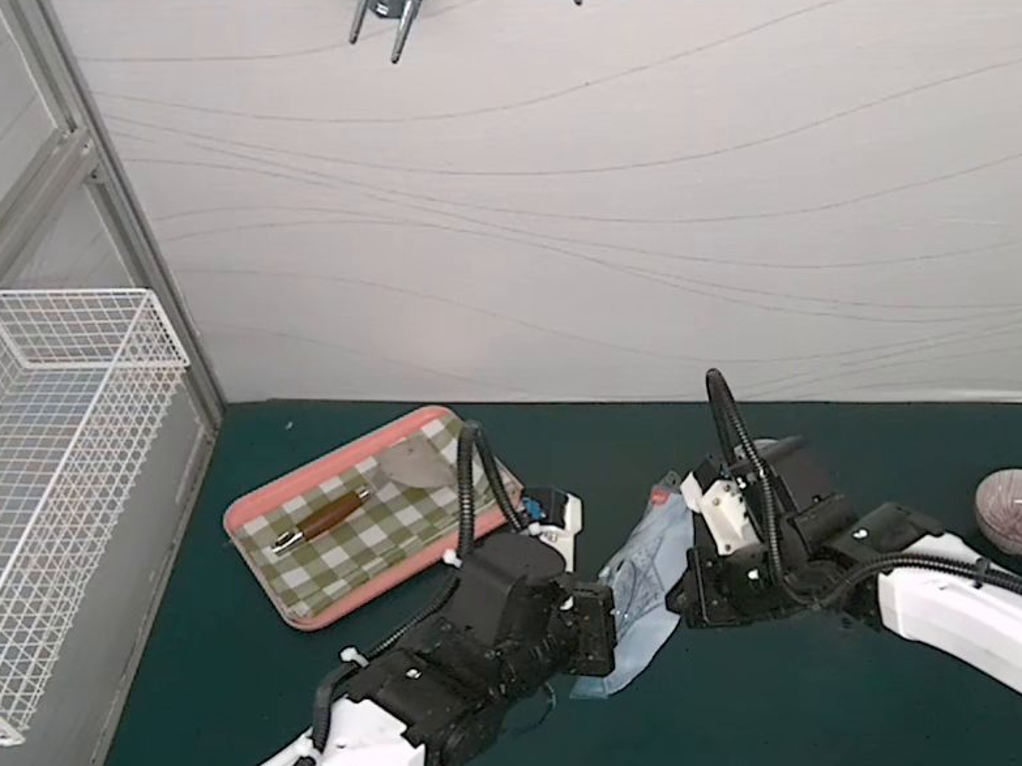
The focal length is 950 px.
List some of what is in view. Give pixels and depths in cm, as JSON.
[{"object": "white wire basket", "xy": [1, 439], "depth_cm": 77.0}, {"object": "wooden handled spatula", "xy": [413, 459], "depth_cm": 115.7}]
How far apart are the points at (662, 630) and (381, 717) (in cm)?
34.9
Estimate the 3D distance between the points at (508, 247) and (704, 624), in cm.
54.2
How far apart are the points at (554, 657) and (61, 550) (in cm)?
34.2
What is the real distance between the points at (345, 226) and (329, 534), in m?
0.346
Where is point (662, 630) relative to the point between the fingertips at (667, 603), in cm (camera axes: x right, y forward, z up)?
-0.5, -1.1, -2.4
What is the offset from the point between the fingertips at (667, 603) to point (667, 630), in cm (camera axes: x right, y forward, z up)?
-0.1, -2.4, -2.2
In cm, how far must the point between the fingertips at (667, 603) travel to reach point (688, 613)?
9.6
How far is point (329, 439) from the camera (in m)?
1.190
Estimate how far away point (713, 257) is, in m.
1.098
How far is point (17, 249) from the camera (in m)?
0.824
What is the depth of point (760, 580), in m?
0.754
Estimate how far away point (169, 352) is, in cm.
79.7
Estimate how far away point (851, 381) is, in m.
1.236
